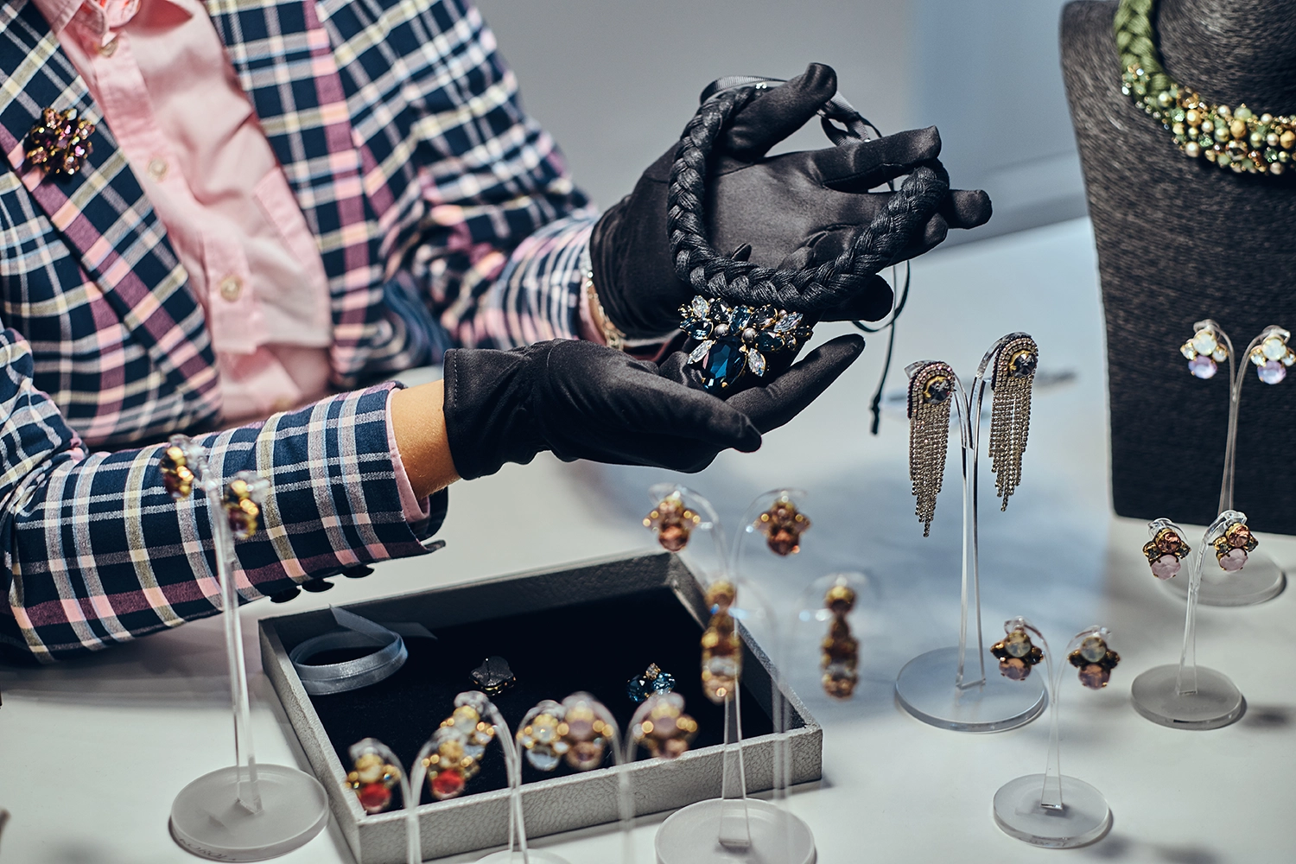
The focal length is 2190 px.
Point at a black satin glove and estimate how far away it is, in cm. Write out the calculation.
Pixel: (612, 406)
Edge pixels: (445, 414), (857, 355)
Size in pixels = sqrt((857 - 445)^2 + (414 - 355)^2) = 416 px
Physical size: about 20.3 cm
Distance = focal length * physical size / size in pixels = 2190 * 20.3 / 416 = 106.9 cm
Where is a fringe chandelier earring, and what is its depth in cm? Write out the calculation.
Pixel: (1011, 412)
Edge pixels: (1000, 509), (1020, 336)
Size in pixels = sqrt((1020 - 1000)^2 + (509 - 336)^2) = 174 px
Physical size: about 8.3 cm
Distance = focal length * physical size / size in pixels = 2190 * 8.3 / 174 = 104.5 cm
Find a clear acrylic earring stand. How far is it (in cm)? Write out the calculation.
Pixel: (966, 663)
Edge pixels: (966, 729), (997, 341)
Size in pixels = sqrt((997 - 966)^2 + (729 - 341)^2) = 389 px
Physical size: about 19.1 cm
Distance = focal length * physical size / size in pixels = 2190 * 19.1 / 389 = 107.5 cm
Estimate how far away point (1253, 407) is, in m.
1.210
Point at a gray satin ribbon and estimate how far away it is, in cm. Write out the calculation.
Pixel: (360, 664)
Edge pixels: (297, 672), (427, 630)
Size in pixels = sqrt((427 - 297)^2 + (672 - 630)^2) = 137 px
Physical size: about 6.6 cm
Distance = focal length * physical size / size in pixels = 2190 * 6.6 / 137 = 105.5 cm
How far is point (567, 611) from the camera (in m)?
1.106
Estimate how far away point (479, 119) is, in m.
1.373
